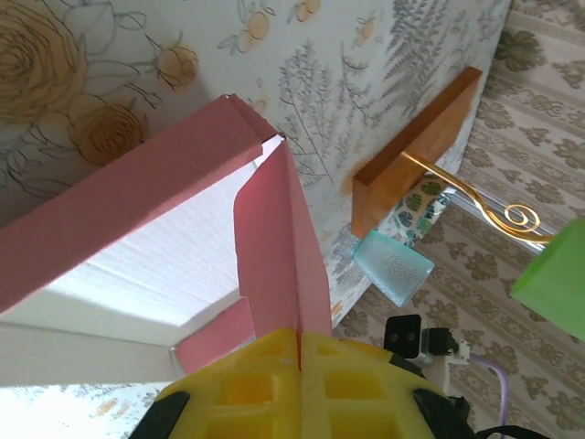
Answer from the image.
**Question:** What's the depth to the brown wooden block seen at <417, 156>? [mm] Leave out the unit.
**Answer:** 416

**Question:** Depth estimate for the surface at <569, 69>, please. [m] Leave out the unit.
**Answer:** 0.433

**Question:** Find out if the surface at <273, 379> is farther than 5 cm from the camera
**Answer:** Yes

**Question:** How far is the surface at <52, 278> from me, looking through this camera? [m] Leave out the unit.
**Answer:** 0.106

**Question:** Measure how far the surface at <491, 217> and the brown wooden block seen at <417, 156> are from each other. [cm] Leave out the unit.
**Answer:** 10.7

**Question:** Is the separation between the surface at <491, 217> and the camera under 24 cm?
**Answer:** No

